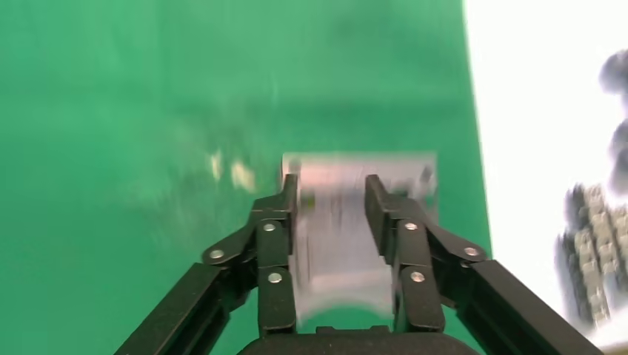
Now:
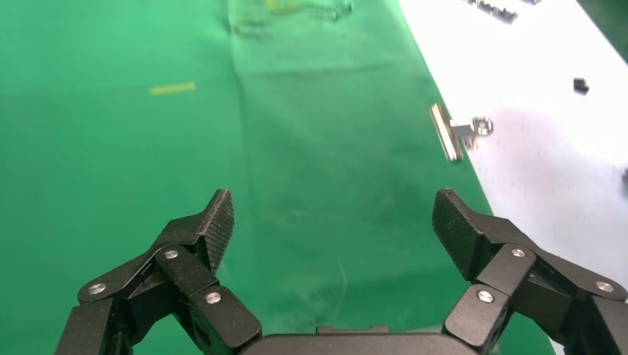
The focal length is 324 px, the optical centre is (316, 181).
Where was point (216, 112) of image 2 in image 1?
out of view
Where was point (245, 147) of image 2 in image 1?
out of view
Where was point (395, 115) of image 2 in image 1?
out of view
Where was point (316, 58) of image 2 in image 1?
out of view
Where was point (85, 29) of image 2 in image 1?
out of view
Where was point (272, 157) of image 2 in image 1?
out of view
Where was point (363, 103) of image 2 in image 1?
out of view
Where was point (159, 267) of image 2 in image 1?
on the gripper
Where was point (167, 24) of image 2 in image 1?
out of view
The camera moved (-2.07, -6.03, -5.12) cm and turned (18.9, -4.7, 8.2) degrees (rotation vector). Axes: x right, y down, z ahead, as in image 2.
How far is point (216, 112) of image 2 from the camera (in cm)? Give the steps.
Same point in image 1: out of view, so can't triangulate
Depth by eye ≈ 37.9 cm
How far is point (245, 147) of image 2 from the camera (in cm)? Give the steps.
Same point in image 1: out of view, so can't triangulate
Depth by eye ≈ 36.2 cm
